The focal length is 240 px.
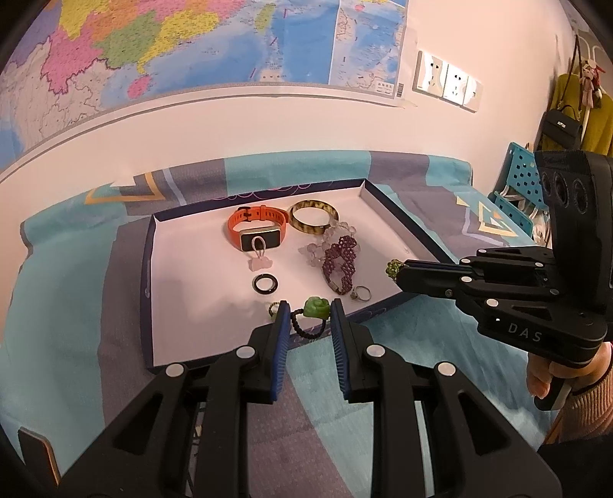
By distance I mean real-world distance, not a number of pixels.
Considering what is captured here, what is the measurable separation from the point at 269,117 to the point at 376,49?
21.7 centimetres

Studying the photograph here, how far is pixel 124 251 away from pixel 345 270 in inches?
10.14

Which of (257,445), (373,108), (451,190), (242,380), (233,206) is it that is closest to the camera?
(242,380)

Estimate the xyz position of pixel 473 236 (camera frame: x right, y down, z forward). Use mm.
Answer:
(266, -18, 312)

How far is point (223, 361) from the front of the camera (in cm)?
7.2

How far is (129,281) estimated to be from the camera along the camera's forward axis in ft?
0.632

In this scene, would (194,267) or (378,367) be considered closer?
(378,367)

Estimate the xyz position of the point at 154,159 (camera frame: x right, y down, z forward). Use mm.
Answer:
(-226, -129, 273)

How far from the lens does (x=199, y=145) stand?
0.293 metres

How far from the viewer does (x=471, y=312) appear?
0.344 feet

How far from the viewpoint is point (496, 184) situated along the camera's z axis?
0.682 m

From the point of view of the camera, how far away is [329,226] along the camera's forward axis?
272mm

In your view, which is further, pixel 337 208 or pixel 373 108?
pixel 373 108

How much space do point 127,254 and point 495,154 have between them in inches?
38.12

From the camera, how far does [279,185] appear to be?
360 millimetres

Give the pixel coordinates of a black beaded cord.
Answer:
(305,334)

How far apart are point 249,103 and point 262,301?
0.267 m

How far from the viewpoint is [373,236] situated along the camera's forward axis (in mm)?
285
